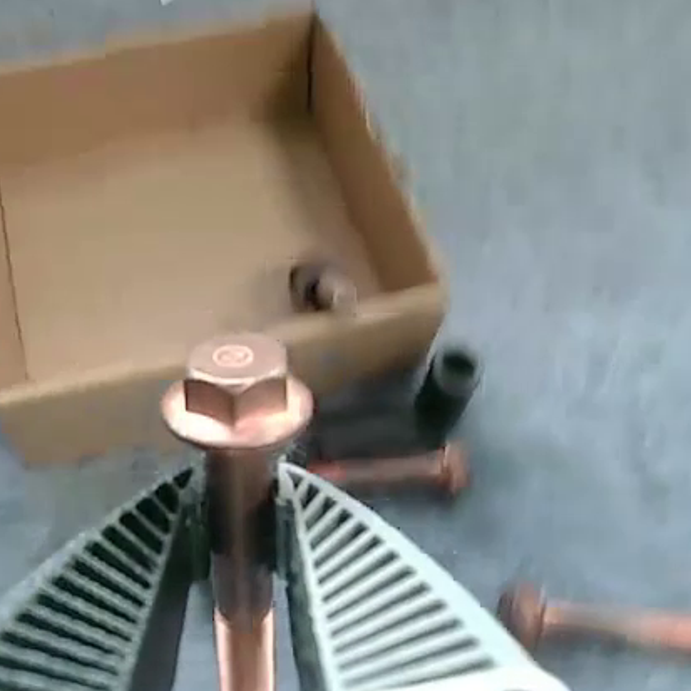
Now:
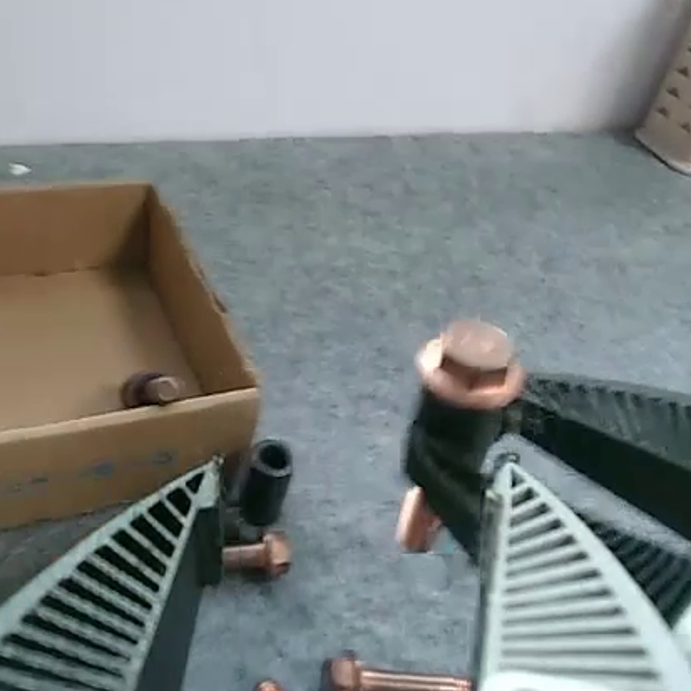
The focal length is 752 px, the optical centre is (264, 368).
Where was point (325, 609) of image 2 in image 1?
[508, 530]
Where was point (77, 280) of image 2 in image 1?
[237, 138]
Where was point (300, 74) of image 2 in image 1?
out of view
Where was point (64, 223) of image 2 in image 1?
[218, 72]
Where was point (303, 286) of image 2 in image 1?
[499, 123]
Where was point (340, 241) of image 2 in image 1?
[549, 54]
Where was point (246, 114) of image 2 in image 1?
out of view
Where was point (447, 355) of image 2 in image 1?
moved
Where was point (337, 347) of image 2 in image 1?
[538, 204]
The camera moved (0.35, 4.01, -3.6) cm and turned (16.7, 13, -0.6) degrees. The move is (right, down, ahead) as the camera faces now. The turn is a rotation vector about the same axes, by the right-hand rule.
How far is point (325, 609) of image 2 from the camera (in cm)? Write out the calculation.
Match in image 1: (508, 530)
Lens distortion: small
Without the rotation = (508, 530) rotated by (-16.7, -13, 0.6) degrees = (342, 770)
Disparity in y = 770 - 609 = 161 px
Pixels from centre = 770 - 368 = 402 px
Depth = (focal length * move down - pixels from centre * move ahead) / disparity = (752 * 4.01 - 402 * (-3.6)) / 161 = (3015.52 - (-1447.2)) / 161 = 4462.72 / 161 = 27.7 cm
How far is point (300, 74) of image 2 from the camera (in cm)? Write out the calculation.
Match in image 1: out of view, so can't triangulate
Depth ~ 50.8 cm
